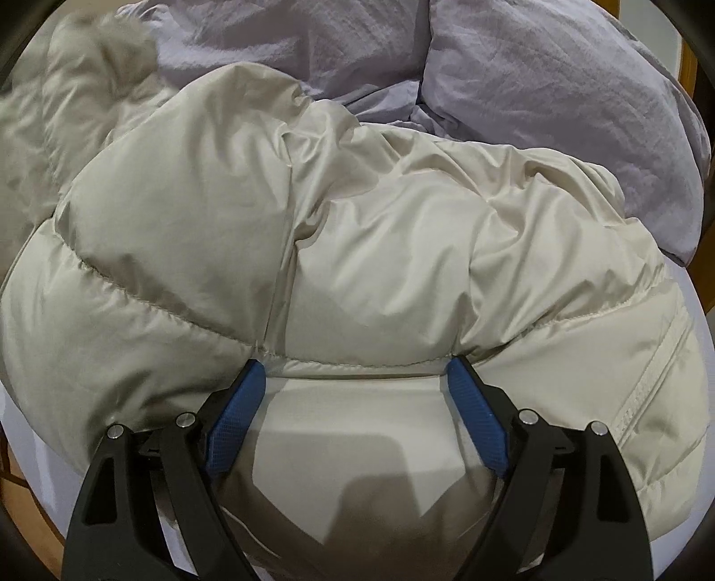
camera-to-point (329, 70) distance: 26.8 cm
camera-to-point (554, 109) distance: 20.2 cm
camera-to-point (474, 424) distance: 8.0 cm
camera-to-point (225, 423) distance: 7.1 cm
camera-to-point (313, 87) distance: 28.8 cm
